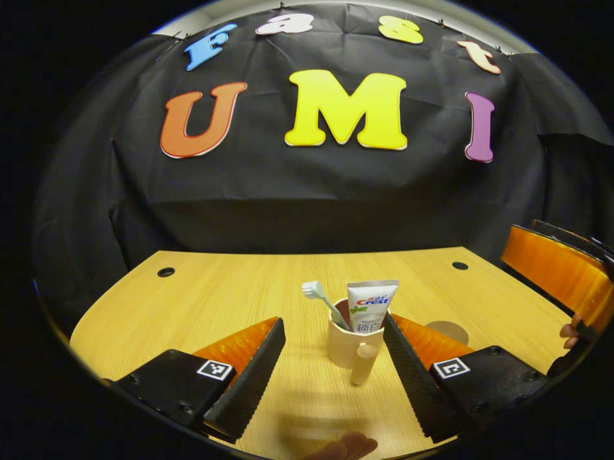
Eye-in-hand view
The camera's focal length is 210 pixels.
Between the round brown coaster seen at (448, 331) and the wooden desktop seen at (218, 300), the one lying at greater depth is the wooden desktop.
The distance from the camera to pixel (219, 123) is forty-six centimetres.
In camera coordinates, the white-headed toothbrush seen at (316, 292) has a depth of sixteen centimetres.
